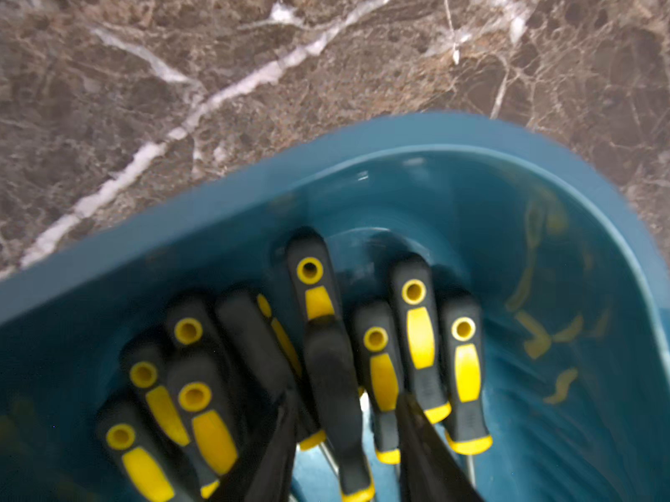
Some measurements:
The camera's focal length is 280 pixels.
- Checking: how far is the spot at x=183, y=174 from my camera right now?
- 10.6 cm.
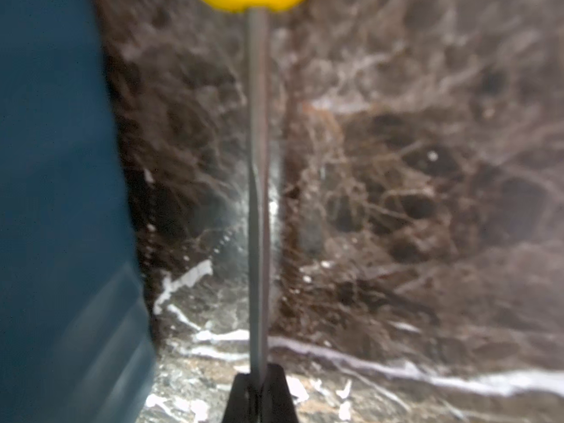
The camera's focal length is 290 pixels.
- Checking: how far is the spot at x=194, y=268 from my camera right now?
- 8.7 cm.
